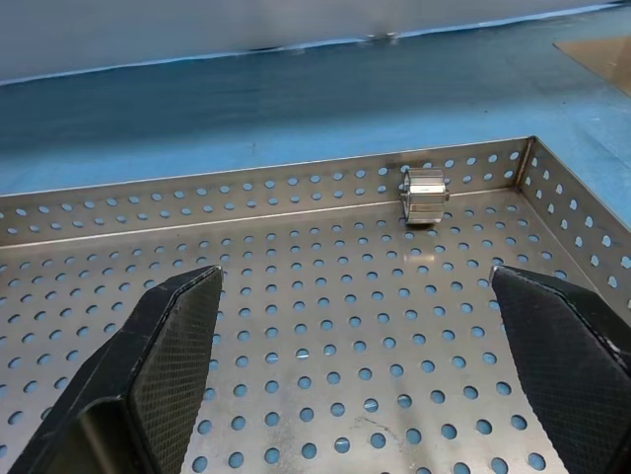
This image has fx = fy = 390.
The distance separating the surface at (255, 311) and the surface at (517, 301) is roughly 149 millimetres.
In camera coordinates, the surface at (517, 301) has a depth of 89 millimetres.
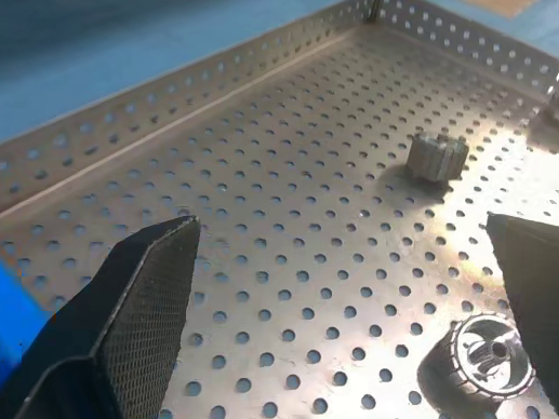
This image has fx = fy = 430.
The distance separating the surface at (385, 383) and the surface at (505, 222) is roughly 118 millimetres.
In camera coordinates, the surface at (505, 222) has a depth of 96 millimetres.
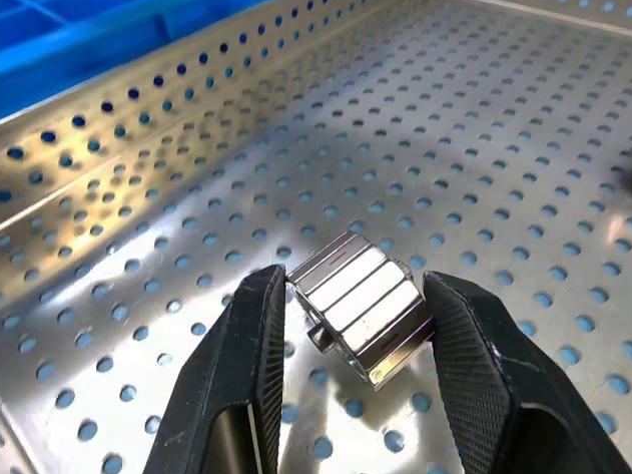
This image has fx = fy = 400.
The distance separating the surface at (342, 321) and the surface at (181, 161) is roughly 145 millimetres.
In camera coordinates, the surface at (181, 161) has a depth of 202 millimetres.
